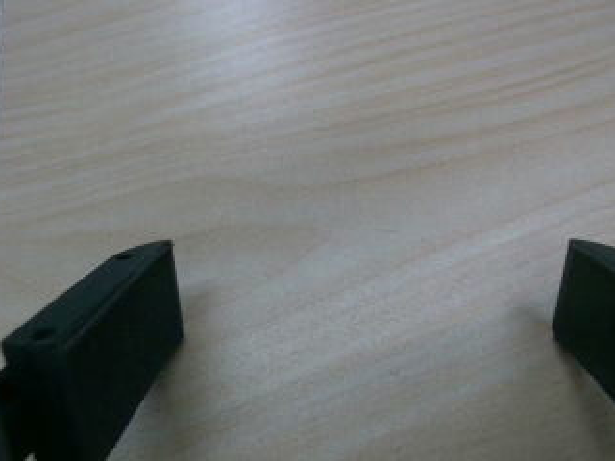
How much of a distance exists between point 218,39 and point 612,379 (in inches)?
5.77

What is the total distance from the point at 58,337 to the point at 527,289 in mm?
96

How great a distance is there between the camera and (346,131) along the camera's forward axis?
0.407 ft

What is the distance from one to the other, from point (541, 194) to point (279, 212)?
0.07 metres

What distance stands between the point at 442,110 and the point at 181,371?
103mm

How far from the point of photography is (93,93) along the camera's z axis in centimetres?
13.6

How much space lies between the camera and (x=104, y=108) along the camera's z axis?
0.436 ft

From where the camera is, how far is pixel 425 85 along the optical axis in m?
0.13

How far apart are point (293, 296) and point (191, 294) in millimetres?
25

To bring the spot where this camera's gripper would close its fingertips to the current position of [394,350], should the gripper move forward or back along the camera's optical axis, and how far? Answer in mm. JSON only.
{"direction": "back", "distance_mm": 18}

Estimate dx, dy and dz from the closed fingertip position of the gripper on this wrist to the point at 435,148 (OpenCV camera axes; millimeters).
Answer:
(19, -30, 8)

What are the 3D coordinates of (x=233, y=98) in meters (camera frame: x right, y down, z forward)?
(-0.023, -0.041, 0.132)

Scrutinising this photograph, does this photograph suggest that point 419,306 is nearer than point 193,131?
Yes

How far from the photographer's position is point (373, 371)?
0.09 metres

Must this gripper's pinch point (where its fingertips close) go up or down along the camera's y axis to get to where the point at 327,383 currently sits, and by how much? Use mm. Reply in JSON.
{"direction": "down", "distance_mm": 27}

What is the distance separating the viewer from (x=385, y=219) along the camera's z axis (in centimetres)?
10.9

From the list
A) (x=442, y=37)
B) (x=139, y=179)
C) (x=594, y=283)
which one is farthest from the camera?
(x=442, y=37)

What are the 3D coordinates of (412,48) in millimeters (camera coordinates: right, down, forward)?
(36, -62, 140)

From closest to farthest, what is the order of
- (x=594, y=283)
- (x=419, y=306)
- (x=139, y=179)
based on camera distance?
(x=594, y=283) → (x=419, y=306) → (x=139, y=179)

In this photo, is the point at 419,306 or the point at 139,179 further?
the point at 139,179

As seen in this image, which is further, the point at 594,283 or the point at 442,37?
the point at 442,37

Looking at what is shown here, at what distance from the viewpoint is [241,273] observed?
0.10 meters

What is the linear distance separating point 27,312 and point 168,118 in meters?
0.07

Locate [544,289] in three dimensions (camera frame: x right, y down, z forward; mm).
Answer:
(58, 14, 98)

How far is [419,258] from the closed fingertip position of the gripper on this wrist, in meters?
0.01

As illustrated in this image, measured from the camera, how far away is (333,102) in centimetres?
13.0

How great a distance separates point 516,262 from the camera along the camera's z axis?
0.334 feet
